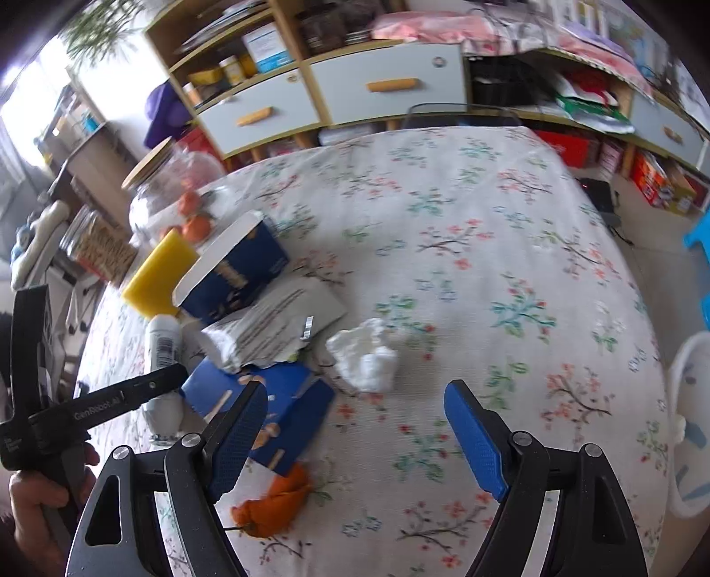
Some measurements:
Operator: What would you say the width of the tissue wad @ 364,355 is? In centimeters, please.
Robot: 3.7 centimeters.
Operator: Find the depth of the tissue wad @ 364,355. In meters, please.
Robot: 0.157 meters.
